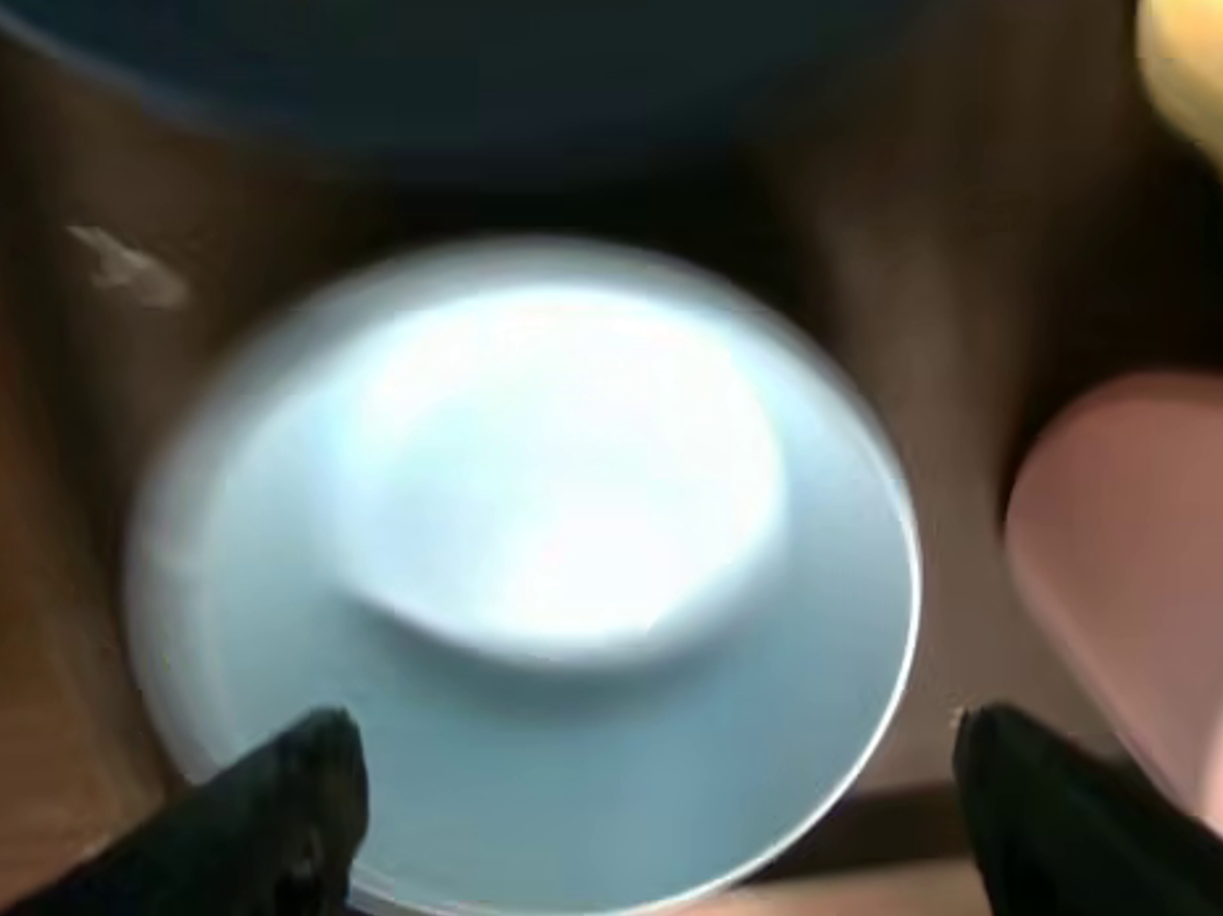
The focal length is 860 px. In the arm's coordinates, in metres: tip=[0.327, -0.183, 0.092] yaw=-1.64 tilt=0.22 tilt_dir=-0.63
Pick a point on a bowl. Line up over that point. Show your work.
Bowl: at (529, 554)
Spot straight below the gripper: (598, 488)
Offset right in the image ≈ -0.015 m
Offset up in the image ≈ -0.015 m
Image right, in the arm's axes = (cos(yaw), sin(yaw)) = (cos(-1.64), sin(-1.64)) = (-0.069, -0.998)
Image up, in the arm's axes = (-sin(yaw), cos(yaw)) = (0.998, -0.069)
Move = offset right × image right + offset up × image up = -0.015 × (-0.069, -0.998) + (-0.015) × (0.998, -0.069) = (-0.014, 0.016) m
New position = tip + move = (0.327, -0.183) + (-0.014, 0.016) = (0.313, -0.167) m
Length of the move = √((-0.014)² + 0.016²) = 0.021 m
Lined up to begin with (within 0.02 m)? 0.021 ≥ 0.02, so no
